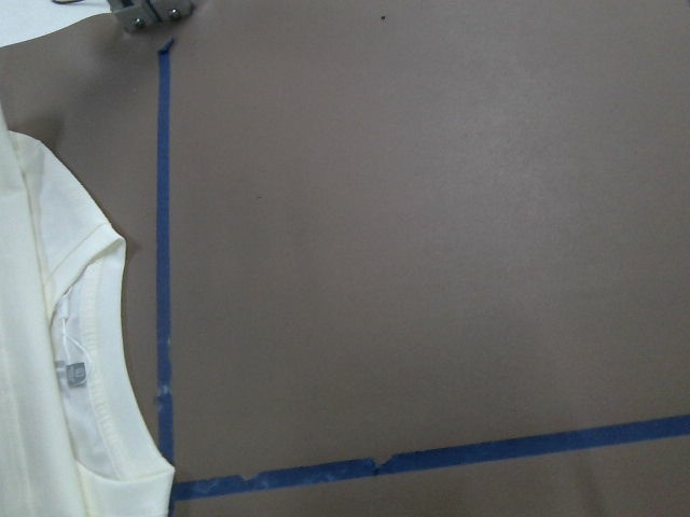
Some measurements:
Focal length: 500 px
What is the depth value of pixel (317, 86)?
38.1 cm.
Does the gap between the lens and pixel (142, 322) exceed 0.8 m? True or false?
False.
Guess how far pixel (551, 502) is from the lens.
26.0 cm.
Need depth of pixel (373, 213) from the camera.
33.6 cm.
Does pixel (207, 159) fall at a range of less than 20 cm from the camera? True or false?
False.
